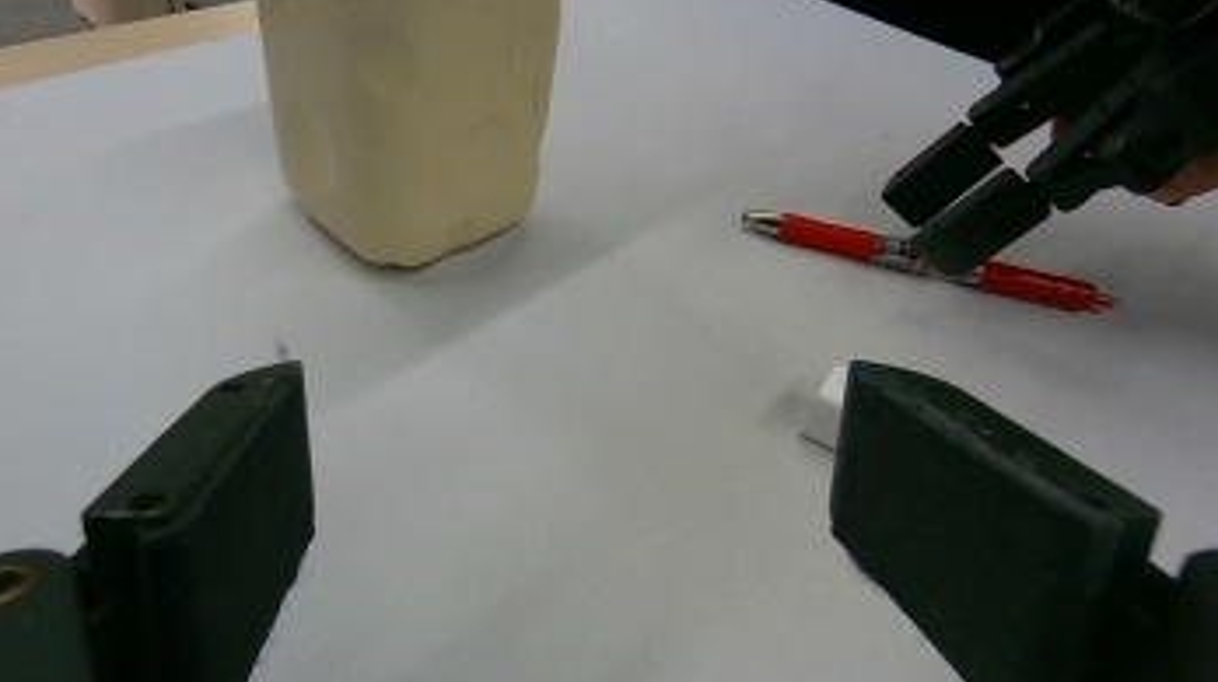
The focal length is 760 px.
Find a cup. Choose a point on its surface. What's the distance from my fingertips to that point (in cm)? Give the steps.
Where the fingertips would meet: pixel (575, 404), depth ≈ 11.4 cm
Cup: pixel (407, 92), depth ≈ 22.7 cm
Ahead = object depth - fingertip depth = 22.7 - 11.4 = 11.3 cm
Right of the fingertips ≈ -4.1 cm
Down from the fingertips ≈ -8.6 cm
Total distance = √(ahead² + right² + down²) = √(11.3² + (-4.1)² + (-8.6)²) = 14.8 cm
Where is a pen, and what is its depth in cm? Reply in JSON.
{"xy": [838, 236], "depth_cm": 31.4}
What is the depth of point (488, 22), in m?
0.230
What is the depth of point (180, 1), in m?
1.558
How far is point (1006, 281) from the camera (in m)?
0.305
